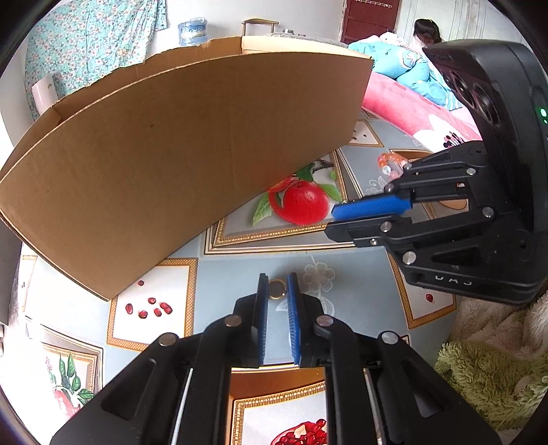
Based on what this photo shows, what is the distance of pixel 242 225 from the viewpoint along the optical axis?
15.4 centimetres

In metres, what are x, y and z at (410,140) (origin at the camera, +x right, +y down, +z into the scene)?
(0.200, -0.134, 0.242)

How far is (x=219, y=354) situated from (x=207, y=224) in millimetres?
101

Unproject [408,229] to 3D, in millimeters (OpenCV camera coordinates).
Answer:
(70, -1, 94)

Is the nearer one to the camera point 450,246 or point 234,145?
point 450,246

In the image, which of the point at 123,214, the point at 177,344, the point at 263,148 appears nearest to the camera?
the point at 177,344

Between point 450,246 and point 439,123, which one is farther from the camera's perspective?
point 439,123

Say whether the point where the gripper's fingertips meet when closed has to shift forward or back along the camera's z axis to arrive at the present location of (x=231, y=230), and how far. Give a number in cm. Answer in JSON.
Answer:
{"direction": "forward", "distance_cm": 2.0}

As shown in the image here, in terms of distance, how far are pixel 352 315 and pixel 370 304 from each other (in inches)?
0.61

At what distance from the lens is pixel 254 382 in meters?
0.09

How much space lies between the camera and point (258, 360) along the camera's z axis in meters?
0.07

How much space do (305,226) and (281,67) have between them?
11.1cm

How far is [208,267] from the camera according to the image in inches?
5.26

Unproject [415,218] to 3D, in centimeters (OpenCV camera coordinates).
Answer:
(13.5, -1.2, 16.9)

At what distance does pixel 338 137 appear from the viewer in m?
0.20

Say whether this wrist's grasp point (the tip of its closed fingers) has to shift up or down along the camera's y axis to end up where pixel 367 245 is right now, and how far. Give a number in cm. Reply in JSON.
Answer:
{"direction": "up", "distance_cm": 2.6}

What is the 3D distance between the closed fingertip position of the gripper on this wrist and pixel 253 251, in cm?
2.8

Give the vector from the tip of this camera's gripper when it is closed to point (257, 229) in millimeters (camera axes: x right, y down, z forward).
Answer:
(-12, -36, 22)

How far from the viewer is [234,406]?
84 millimetres

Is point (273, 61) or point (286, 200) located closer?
point (273, 61)

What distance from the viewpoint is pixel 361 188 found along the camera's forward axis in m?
0.18

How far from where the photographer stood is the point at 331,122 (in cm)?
17.0

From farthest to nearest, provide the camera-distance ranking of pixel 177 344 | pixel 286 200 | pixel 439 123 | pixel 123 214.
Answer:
pixel 439 123 > pixel 286 200 > pixel 123 214 > pixel 177 344

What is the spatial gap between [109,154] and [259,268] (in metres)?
0.11

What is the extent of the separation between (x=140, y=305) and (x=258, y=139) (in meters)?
0.13

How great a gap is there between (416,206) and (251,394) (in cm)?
21.4

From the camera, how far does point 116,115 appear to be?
53 millimetres
